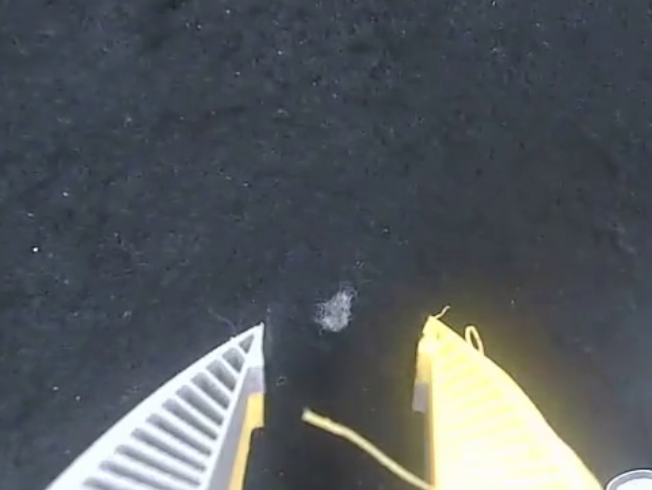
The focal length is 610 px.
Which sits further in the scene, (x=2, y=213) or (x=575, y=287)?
(x=575, y=287)

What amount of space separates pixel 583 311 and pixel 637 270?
0.086ft

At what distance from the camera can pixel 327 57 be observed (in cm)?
18.1

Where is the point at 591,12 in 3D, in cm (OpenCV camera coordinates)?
(9.1, -7.9, 21.2)

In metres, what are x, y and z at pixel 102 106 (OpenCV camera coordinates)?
(-0.057, -0.035, 0.160)

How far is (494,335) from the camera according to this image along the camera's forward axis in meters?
0.189

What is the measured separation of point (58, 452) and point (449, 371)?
0.097m

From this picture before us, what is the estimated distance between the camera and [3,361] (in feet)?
0.484

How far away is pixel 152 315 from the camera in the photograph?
6.25 inches

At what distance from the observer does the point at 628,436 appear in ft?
0.656

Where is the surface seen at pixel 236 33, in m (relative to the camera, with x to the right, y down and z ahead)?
(-0.025, -0.058, 0.173)

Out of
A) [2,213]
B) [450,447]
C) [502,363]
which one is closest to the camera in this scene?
[450,447]

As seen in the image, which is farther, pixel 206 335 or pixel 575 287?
pixel 575 287

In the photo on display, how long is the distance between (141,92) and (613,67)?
0.157 m

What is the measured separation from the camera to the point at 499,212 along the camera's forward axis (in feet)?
0.637

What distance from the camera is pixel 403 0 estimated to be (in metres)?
0.190

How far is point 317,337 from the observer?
0.564 ft

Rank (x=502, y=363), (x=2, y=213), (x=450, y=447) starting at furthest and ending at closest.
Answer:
(x=502, y=363) → (x=2, y=213) → (x=450, y=447)

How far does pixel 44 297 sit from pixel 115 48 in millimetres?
66

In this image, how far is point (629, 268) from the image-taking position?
0.207m

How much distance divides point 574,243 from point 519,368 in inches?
1.79

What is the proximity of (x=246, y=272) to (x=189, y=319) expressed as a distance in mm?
19

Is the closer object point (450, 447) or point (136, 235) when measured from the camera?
point (450, 447)
